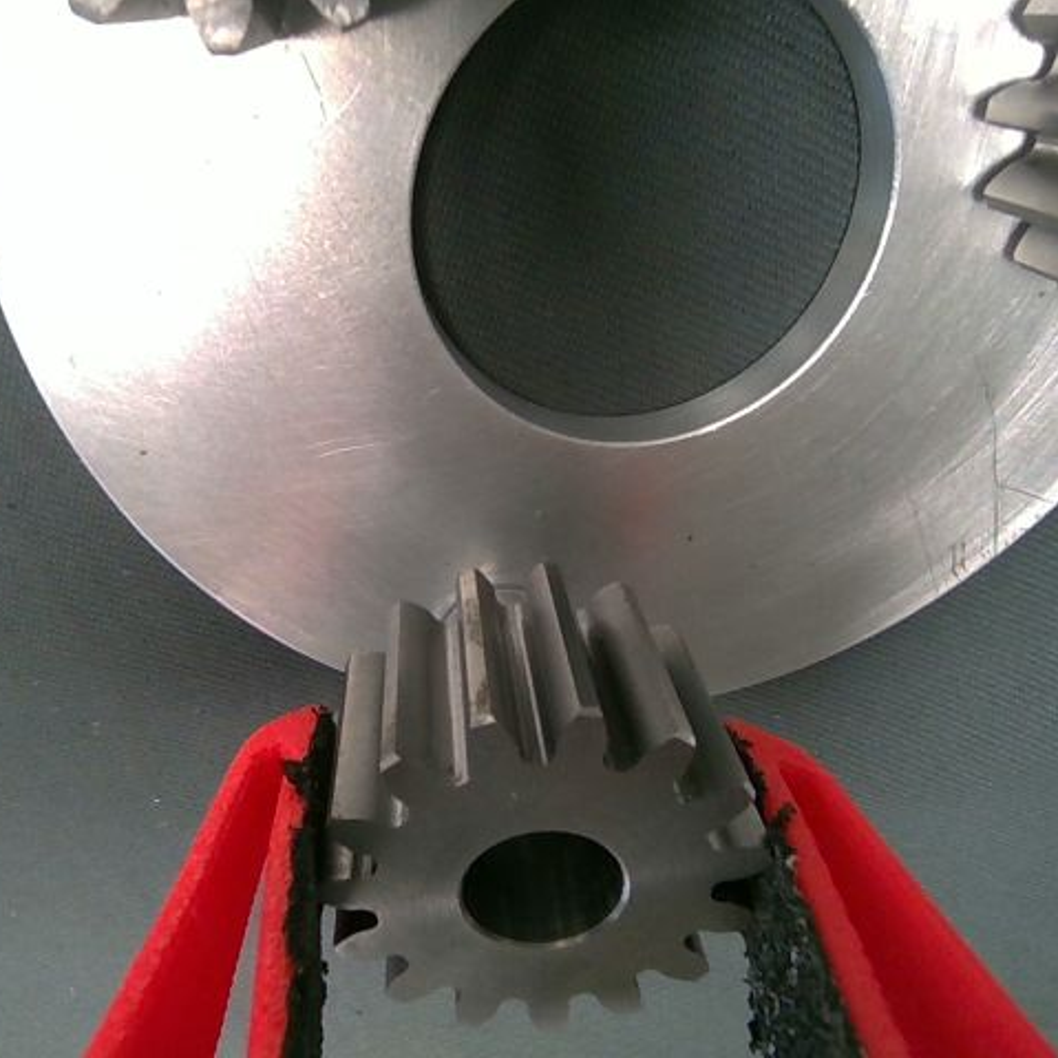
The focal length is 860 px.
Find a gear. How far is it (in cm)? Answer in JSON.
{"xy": [542, 816], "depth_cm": 7.4}
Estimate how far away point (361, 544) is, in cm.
10.8
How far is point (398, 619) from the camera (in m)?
0.09
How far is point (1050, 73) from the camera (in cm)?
8.4
